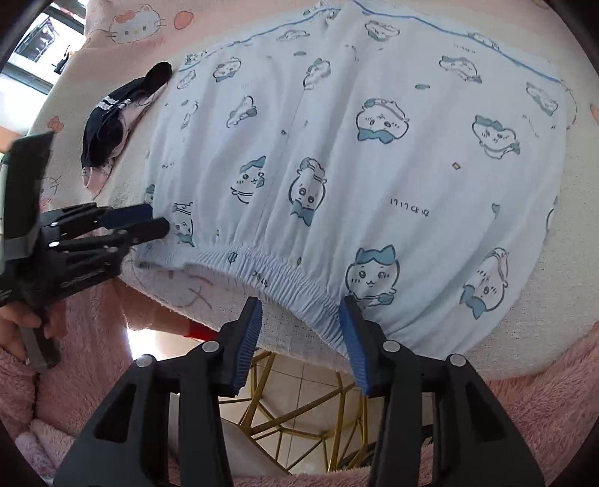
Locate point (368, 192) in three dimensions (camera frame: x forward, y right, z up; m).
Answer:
(0.116, 0.037, 0.030)

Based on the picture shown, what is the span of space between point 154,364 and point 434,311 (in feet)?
0.421

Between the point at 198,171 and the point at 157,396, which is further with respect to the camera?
the point at 198,171

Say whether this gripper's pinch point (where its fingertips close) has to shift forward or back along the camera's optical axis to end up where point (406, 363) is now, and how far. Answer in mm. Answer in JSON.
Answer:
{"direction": "back", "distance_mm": 65}

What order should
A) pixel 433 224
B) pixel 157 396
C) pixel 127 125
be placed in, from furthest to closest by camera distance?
pixel 127 125, pixel 433 224, pixel 157 396

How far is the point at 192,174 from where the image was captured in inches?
6.23

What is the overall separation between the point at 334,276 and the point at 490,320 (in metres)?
0.096

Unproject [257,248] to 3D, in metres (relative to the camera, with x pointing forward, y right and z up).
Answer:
(0.131, -0.024, 0.000)

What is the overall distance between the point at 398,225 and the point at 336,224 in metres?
0.033

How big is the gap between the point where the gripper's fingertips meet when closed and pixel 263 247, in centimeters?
4.3

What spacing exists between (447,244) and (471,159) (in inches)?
2.20

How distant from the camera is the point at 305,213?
12.6cm

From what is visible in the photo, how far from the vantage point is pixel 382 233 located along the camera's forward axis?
11.4cm

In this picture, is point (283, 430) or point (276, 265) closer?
point (276, 265)

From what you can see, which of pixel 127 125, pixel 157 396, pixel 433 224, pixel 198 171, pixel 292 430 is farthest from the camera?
pixel 292 430

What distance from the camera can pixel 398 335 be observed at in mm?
109

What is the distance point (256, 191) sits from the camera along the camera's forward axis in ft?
0.449

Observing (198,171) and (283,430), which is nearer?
(198,171)

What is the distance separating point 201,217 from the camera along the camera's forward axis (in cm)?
15.0

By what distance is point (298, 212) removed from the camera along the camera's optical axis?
0.127 m

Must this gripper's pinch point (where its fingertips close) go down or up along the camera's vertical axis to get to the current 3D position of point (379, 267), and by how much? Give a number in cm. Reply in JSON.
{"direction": "up", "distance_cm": 2.7}

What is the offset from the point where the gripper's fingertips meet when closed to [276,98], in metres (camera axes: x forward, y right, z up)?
(0.011, -0.018, 0.145)

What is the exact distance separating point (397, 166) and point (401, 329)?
8.8 cm

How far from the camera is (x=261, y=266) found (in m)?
0.127

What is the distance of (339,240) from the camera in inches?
4.77

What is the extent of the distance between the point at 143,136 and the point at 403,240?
344mm

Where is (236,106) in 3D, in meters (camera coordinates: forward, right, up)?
(0.151, -0.049, 0.111)
